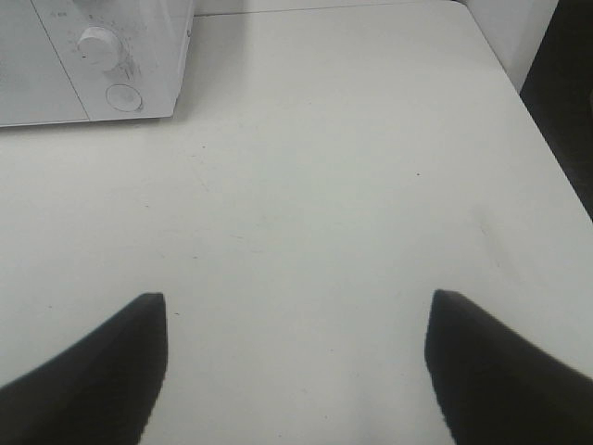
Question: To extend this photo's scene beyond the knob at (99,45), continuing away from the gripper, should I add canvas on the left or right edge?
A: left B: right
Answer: A: left

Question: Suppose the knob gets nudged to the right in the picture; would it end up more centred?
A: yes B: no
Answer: A: yes

